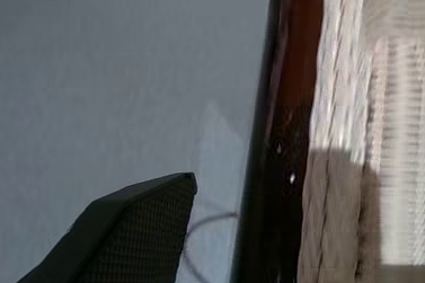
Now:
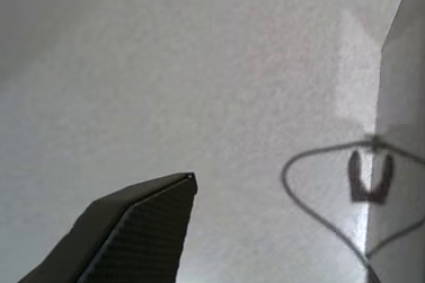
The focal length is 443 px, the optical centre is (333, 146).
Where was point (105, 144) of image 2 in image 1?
out of view
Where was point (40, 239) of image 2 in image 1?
out of view
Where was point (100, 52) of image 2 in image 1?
out of view
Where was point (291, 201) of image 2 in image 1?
out of view
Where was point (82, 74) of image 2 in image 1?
out of view
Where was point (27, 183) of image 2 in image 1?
out of view
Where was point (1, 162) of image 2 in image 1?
out of view
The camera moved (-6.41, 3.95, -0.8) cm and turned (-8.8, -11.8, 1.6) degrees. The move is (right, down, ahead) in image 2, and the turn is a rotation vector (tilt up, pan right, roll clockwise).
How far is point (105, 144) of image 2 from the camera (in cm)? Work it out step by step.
Match in image 1: out of view, so can't triangulate
Depth by eye ≈ 65.3 cm
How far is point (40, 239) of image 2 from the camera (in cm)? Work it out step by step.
Match in image 1: out of view, so can't triangulate
Depth by eye ≈ 65.0 cm
